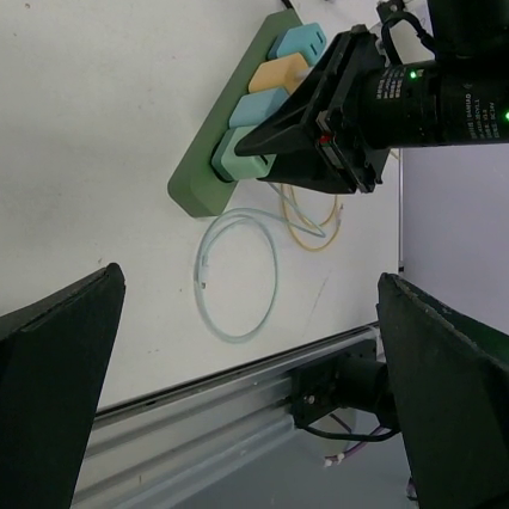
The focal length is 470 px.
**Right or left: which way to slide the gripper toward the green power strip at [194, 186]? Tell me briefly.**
To line up with the green power strip at [194, 186], the gripper must shift left.

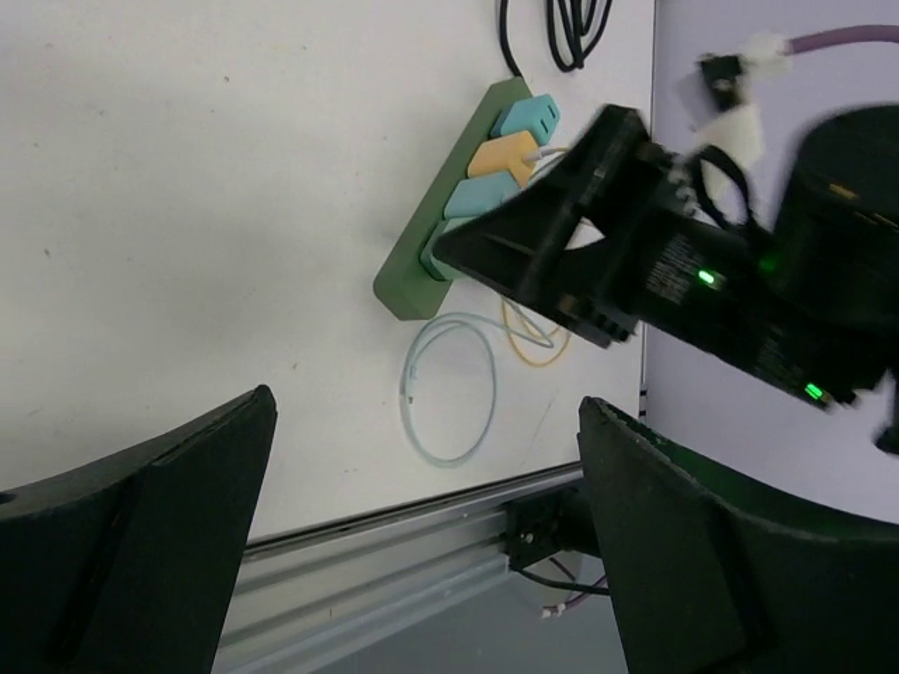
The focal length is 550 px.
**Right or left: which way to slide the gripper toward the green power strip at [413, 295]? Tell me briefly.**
To line up with the green power strip at [413, 295], the gripper must shift left.

